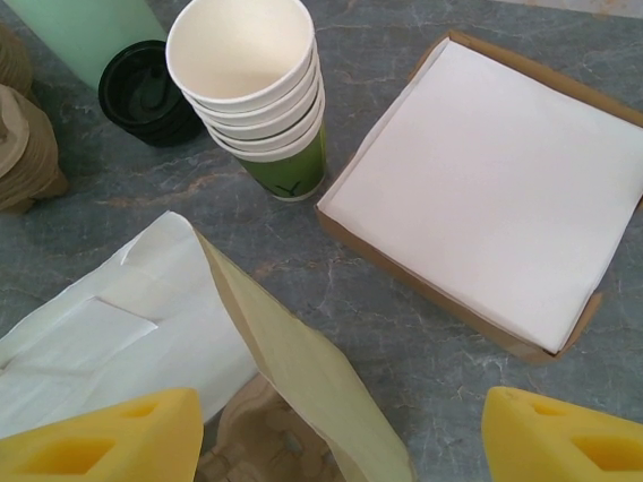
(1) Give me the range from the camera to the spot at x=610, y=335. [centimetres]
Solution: It's roughly 33.9 centimetres from the lens.
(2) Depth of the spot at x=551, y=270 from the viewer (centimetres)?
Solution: Roughly 31.7 centimetres from the viewpoint.
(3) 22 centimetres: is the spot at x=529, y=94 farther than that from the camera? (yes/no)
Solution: yes
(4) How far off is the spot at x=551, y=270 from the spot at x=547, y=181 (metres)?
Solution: Somewhere around 0.073 metres.
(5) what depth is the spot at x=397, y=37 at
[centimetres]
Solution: The spot at x=397, y=37 sits about 46.0 centimetres away.
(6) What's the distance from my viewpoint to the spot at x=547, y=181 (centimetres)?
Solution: Looks like 34.0 centimetres.
